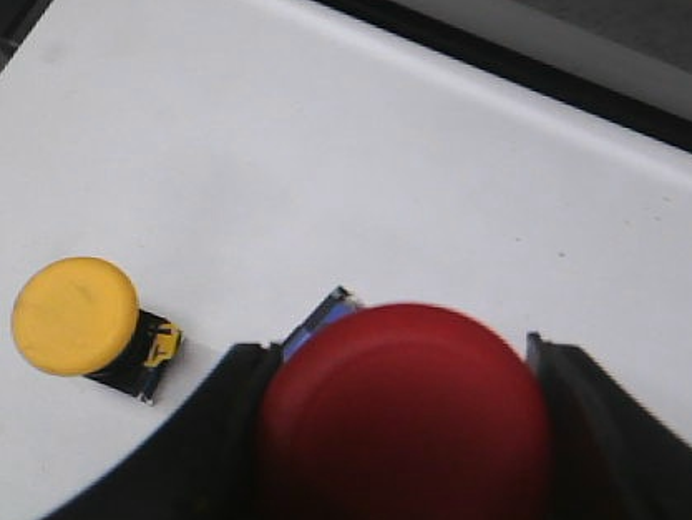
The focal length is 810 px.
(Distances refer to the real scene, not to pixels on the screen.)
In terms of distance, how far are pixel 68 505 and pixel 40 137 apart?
307 mm

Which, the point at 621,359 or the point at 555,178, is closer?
the point at 621,359

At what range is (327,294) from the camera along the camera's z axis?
0.337 meters

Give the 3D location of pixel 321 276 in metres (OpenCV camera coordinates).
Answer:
(-0.010, 0.007, 0.339)

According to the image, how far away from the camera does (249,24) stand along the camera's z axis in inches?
14.77

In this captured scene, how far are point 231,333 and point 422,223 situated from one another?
9.1 cm

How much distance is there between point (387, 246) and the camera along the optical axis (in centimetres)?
34.2

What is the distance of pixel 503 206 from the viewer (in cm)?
34.7

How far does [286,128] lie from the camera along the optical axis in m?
0.359

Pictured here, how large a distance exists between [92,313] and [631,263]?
0.702 feet

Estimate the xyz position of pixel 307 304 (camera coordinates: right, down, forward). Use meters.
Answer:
(-0.015, 0.018, 0.336)

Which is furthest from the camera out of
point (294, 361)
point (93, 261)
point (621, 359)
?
point (621, 359)

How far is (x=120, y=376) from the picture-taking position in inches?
11.52

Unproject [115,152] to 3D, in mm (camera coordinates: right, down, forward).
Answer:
(-99, -47, 357)

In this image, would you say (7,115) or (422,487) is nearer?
(422,487)

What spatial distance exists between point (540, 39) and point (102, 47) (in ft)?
0.641

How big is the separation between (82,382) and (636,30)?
251mm

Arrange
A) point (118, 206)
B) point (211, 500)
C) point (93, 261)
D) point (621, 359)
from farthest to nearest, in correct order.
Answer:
point (118, 206) → point (621, 359) → point (93, 261) → point (211, 500)

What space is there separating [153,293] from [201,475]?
26.1cm

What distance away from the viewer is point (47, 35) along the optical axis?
1.227ft

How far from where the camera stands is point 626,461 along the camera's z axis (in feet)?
0.286

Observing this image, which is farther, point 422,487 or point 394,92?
point 394,92

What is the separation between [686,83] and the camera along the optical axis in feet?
1.036
